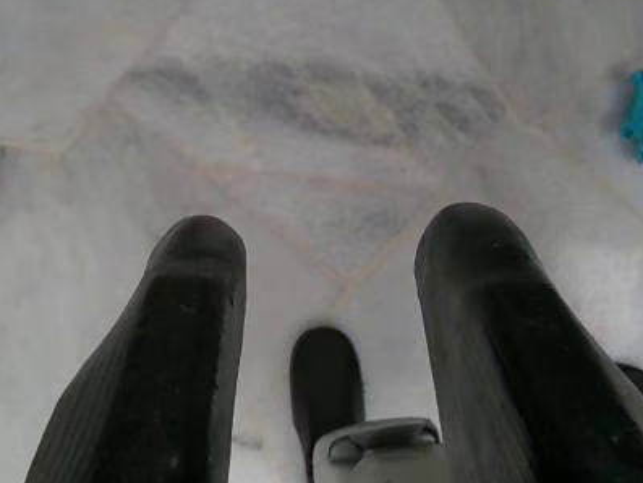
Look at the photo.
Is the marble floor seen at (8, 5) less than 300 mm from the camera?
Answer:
No
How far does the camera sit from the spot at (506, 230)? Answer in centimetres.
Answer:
The depth is 10.1 cm.
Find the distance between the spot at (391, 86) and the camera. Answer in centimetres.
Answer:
Its depth is about 67.0 cm.
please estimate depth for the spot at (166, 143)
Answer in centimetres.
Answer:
That's 65.9 cm.
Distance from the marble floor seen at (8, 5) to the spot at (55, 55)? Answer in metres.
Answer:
About 0.074 m, straight-line.
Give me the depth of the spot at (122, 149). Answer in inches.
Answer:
Close to 25.8 in.
